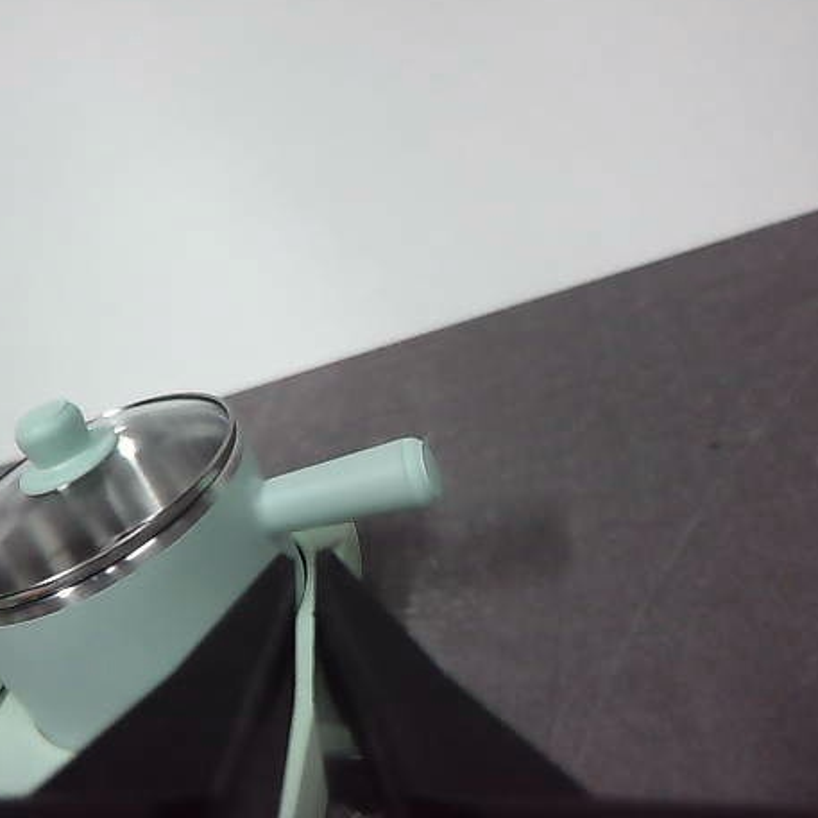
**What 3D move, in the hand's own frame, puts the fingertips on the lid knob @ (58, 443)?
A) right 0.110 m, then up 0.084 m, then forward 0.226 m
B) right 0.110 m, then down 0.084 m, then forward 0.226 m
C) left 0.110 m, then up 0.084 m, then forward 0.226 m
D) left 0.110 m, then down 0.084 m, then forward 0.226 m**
D) left 0.110 m, then down 0.084 m, then forward 0.226 m

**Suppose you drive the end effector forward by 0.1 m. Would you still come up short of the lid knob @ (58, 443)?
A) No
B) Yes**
B) Yes

